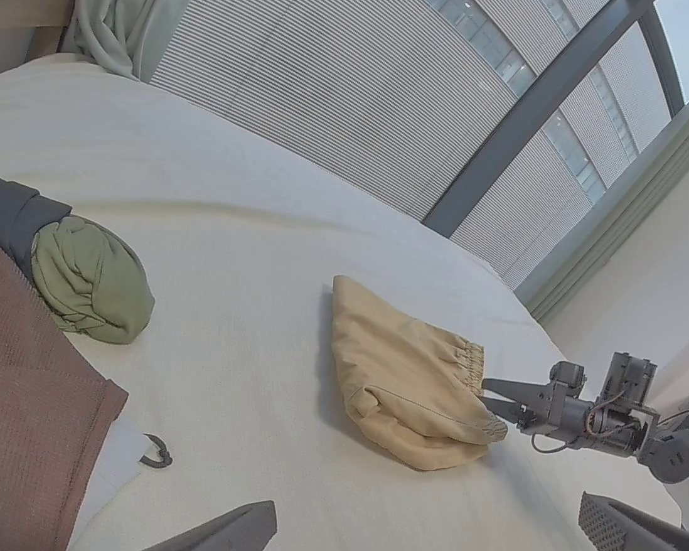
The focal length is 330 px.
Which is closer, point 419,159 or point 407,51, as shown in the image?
point 407,51

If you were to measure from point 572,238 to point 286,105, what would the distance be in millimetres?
1566

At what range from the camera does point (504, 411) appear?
0.348 m

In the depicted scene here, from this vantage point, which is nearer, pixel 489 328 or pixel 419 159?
pixel 489 328

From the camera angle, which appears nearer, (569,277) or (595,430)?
(595,430)

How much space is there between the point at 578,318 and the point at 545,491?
1.845 meters

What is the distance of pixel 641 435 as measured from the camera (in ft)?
0.781

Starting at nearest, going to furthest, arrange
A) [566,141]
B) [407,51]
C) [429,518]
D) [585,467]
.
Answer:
[429,518]
[585,467]
[407,51]
[566,141]

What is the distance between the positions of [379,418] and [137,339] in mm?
226

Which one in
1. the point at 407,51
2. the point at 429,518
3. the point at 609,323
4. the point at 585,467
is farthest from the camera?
the point at 609,323

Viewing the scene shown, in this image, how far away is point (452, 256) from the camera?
3.857 feet

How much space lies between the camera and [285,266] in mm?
475

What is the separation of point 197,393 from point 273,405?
0.067m

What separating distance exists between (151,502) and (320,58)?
1.279m

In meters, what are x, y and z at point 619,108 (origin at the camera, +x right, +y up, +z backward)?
(1.373, 0.983, -1.287)

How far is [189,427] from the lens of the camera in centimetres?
22.2

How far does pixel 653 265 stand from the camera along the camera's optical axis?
1429 millimetres

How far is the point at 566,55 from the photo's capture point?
3.741ft

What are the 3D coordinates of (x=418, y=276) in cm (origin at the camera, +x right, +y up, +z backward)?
(17.4, 0.1, -76.5)

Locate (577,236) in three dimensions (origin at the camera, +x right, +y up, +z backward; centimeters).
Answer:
(126.6, 26.9, -153.2)

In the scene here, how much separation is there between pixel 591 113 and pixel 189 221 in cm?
180.5

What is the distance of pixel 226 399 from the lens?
25.9cm

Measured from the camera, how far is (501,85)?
1.245m
